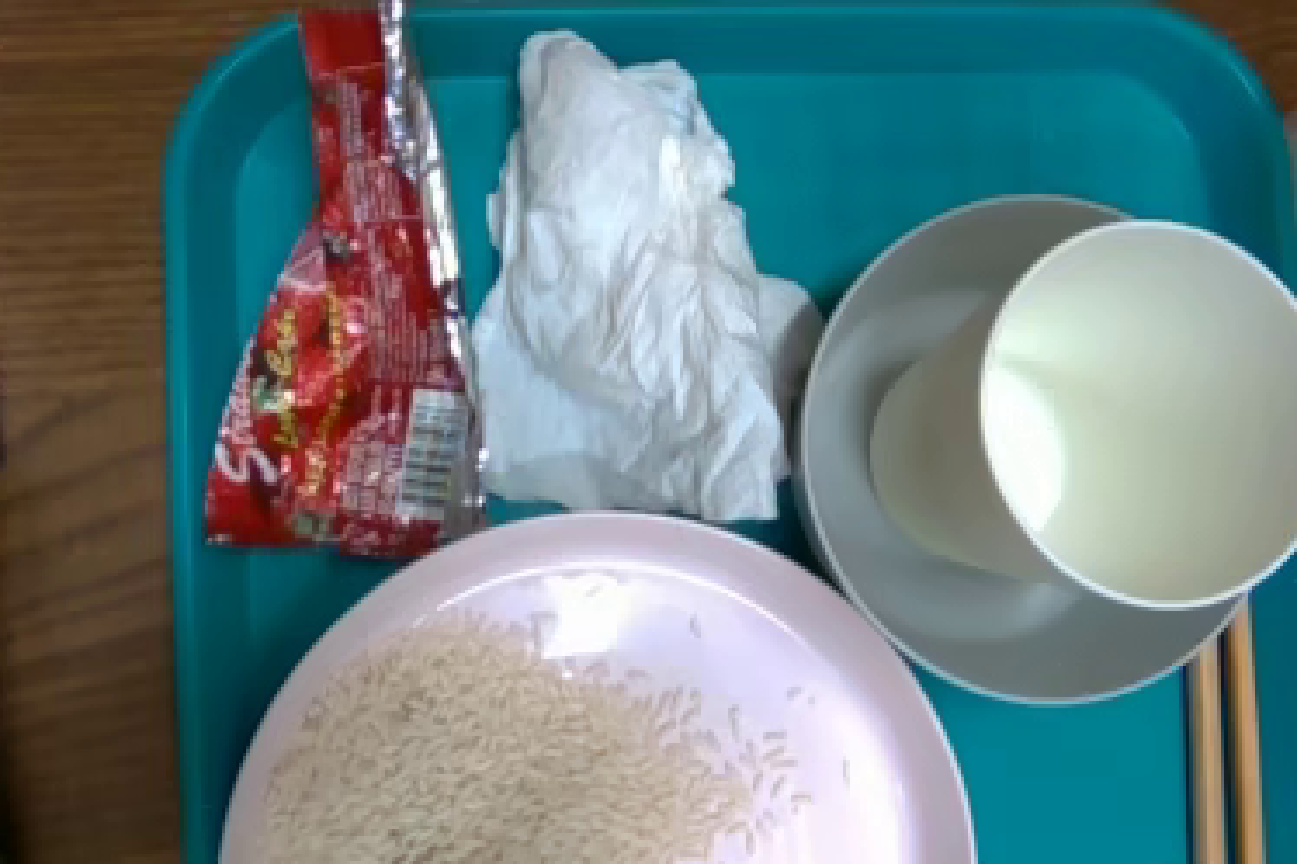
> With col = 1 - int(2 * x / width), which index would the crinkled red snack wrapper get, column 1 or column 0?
column 1
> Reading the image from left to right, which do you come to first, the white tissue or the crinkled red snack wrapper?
the crinkled red snack wrapper
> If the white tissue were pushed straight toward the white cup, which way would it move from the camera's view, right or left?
right
